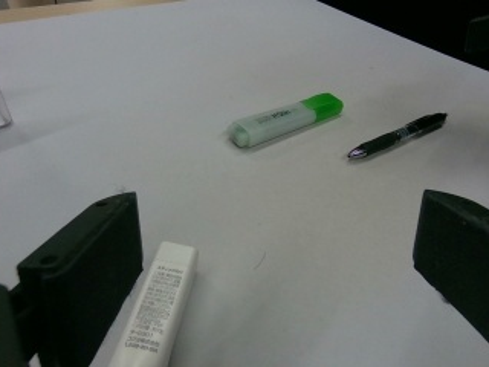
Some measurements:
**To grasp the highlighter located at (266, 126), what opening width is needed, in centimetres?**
2.1 cm

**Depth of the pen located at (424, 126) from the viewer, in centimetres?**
31.1 cm

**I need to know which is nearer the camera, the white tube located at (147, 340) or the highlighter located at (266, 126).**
The white tube

